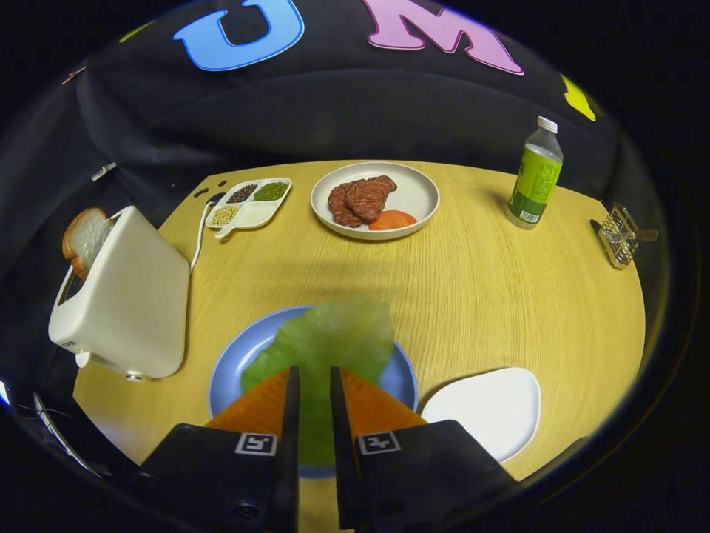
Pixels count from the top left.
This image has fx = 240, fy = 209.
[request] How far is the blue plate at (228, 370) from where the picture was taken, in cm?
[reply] The depth is 20.6 centimeters.
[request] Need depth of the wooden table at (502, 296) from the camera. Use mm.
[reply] It's roughly 260 millimeters from the lens.
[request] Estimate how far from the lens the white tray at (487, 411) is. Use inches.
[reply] The depth is 6.9 inches.
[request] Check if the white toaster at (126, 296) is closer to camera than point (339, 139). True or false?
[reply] True
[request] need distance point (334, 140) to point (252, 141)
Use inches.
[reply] My estimate is 8.6 inches.
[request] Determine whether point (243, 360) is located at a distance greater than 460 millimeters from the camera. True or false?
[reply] False
